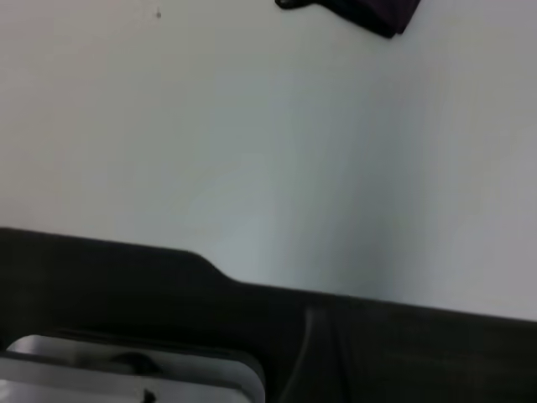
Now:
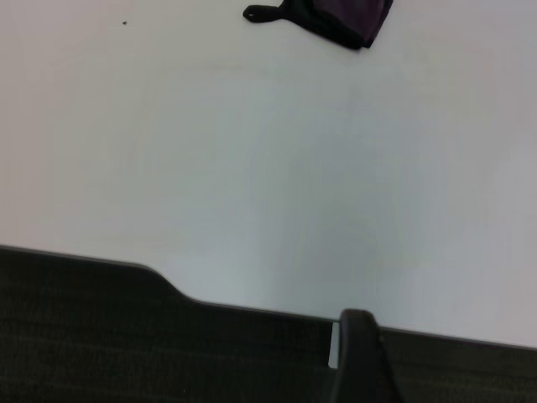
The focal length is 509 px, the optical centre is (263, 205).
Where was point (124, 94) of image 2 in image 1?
[165, 91]
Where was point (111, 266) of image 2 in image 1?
[164, 255]
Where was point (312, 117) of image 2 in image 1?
[341, 111]
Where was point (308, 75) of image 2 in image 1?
[338, 67]
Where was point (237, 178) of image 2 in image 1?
[270, 173]
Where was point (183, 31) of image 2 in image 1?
[217, 21]
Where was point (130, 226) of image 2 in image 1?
[178, 219]
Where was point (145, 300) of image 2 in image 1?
[194, 284]
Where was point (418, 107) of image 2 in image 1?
[445, 98]
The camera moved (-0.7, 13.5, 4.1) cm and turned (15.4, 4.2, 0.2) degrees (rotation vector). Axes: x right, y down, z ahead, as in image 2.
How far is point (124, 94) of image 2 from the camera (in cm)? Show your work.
Match in image 1: (165, 91)
Lens distortion: small
With the camera's turn undone = (165, 91) rotated by (-15.4, -4.2, -0.2) degrees = (128, 229)
Parallax in y = 229 - 94 = 135 px
Pixels from centre = 229 - 205 = 24 px
Depth = (focal length * move down - pixels from centre * move ahead) / parallax = (509 * 13.5 - 24 * 4.1) / 135 = (6871.5 - 98.4) / 135 = 6773.1 / 135 = 50.2 cm
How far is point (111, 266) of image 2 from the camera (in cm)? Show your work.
Match in image 1: (164, 255)
Lens distortion: small
With the camera's turn undone = (164, 255) rotated by (-15.4, -4.2, -0.2) degrees = (117, 403)
Parallax in y = 403 - 266 = 137 px
Pixels from centre = 403 - 205 = 198 px
Depth = (focal length * move down - pixels from centre * move ahead) / parallax = (509 * 13.5 - 198 * 4.1) / 137 = (6871.5 - 811.8) / 137 = 6059.7 / 137 = 44.2 cm
